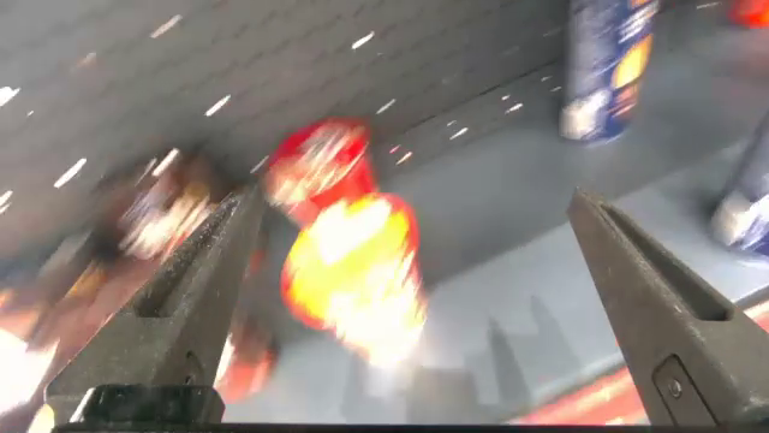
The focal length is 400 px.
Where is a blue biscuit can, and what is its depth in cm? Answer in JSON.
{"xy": [609, 23], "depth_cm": 33.4}
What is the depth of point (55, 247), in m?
0.381
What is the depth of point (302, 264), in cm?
27.9
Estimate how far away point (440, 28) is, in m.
0.390
